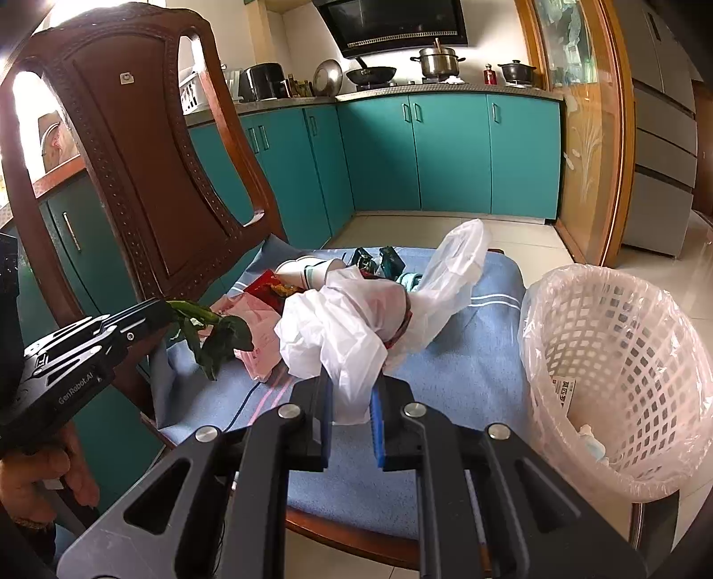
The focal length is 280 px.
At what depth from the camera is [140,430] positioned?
1.633 feet

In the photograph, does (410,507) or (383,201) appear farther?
(383,201)

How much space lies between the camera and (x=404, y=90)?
1153 millimetres

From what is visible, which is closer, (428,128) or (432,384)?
(432,384)

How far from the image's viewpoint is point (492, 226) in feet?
4.53

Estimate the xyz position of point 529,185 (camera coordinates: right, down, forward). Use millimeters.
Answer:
(984, -577, 1227)

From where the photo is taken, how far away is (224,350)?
0.20 meters

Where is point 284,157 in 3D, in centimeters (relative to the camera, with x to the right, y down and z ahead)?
(-28.1, -53.9, 100.8)

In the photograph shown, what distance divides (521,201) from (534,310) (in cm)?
144.8

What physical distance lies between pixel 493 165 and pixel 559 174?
407 mm

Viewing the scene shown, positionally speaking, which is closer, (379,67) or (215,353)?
(215,353)

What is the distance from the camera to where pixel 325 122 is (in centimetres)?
125.2

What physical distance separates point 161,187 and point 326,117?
1250 mm

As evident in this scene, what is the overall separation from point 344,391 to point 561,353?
0.36 m

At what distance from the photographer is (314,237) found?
1305 millimetres

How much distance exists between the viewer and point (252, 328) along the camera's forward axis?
0.966 feet

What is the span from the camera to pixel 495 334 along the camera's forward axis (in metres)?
0.26

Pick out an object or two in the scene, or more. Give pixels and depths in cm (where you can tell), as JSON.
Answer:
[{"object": "crumpled white plastic bag", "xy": [352, 325], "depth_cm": 11.3}, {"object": "white lined basket", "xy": [620, 374]}]
